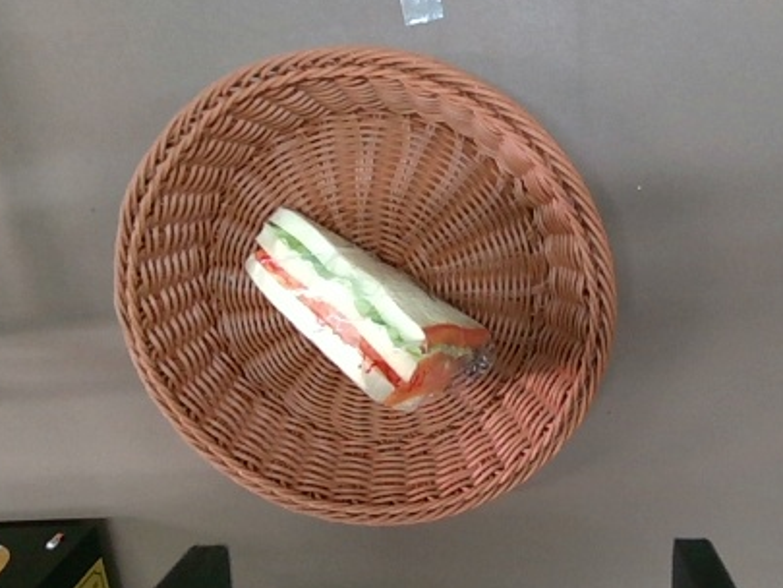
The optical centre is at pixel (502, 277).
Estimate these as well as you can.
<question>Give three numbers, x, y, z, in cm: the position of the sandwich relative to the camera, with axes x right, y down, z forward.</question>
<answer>(-7.3, 1.7, 39.7)</answer>
